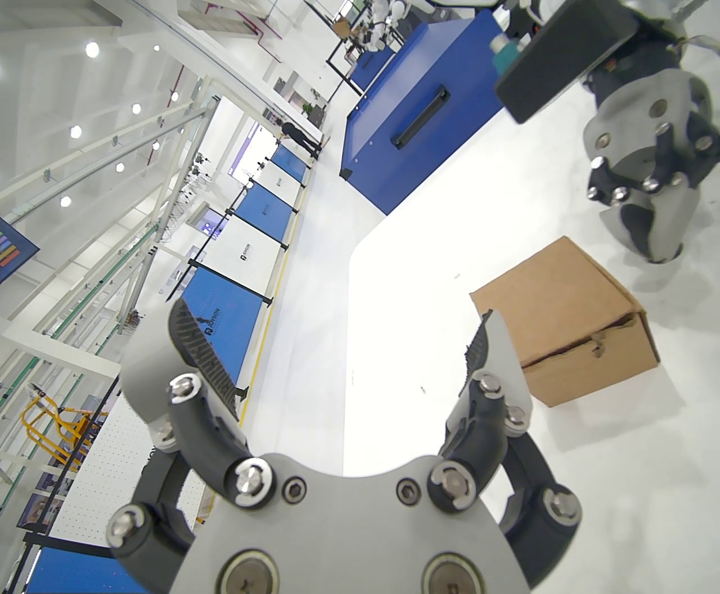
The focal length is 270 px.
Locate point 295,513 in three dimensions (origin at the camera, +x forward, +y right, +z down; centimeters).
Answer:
(5.5, -1.2, 4.4)

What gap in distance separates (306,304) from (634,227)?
269.0 centimetres

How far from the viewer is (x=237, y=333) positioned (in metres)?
3.283

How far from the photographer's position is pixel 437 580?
0.048 metres

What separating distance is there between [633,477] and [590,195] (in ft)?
0.656

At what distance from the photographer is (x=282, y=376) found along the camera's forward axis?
2406mm

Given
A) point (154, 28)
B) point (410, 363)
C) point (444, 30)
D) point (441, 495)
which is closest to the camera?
point (441, 495)

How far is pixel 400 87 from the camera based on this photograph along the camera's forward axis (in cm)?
71.8

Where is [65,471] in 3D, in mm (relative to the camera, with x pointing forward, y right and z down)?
(1715, -2031, 1191)

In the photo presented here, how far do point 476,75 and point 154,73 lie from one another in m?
8.847

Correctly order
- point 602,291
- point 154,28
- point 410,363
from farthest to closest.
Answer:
point 154,28 → point 410,363 → point 602,291

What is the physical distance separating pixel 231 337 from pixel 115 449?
1.486m

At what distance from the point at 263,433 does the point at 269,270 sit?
8.681 feet

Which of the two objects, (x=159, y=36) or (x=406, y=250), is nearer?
(x=406, y=250)

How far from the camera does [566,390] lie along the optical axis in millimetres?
191

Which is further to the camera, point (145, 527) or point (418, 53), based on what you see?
point (418, 53)

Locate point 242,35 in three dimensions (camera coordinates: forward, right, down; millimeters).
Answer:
(6495, -2811, -6971)

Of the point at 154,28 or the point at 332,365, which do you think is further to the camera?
the point at 154,28

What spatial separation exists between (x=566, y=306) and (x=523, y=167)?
0.958ft

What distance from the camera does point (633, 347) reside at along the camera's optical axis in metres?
0.157

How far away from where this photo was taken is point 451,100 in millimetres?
510

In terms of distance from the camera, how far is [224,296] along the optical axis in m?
3.432

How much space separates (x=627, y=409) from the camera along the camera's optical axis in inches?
6.94
